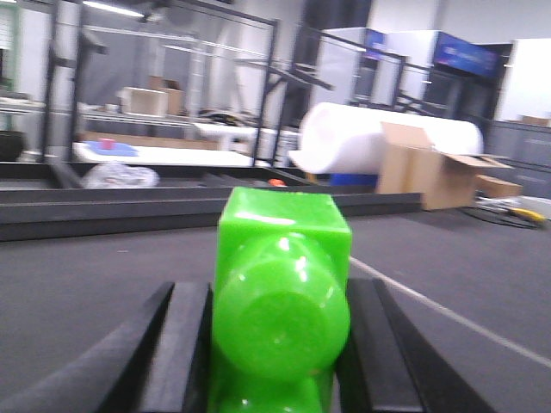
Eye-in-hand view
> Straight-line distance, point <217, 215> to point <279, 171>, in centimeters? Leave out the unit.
92.4
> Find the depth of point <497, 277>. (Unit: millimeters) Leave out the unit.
1093
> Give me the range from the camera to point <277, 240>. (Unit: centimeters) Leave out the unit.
11.1
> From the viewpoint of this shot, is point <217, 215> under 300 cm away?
yes
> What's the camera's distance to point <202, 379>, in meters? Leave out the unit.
0.104
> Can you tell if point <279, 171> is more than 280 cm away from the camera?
no
